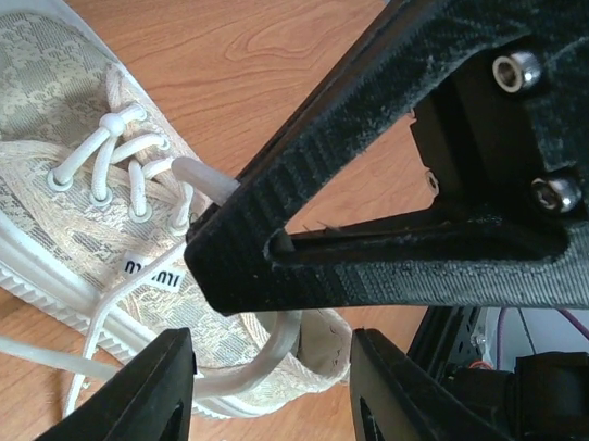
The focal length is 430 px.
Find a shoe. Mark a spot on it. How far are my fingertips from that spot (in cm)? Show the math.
Where the fingertips would meet: pixel (273, 355), depth ~ 9.5 cm
Shoe: pixel (62, 178), depth ~ 15.7 cm
Ahead = object depth - fingertip depth = 15.7 - 9.5 = 6.2 cm
Right of the fingertips ~ -7.8 cm
Down from the fingertips ~ -4.3 cm
Distance = sqrt(ahead**2 + right**2 + down**2) = sqrt(6.2**2 + (-7.8)**2 + (-4.3)**2) = 10.9 cm
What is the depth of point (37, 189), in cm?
15.2
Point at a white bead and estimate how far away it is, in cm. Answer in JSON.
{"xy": [113, 123], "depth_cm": 16.6}
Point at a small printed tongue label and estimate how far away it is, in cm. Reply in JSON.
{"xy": [168, 278], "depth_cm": 16.8}
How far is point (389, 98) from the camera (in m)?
0.065
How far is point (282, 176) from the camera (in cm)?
7.1
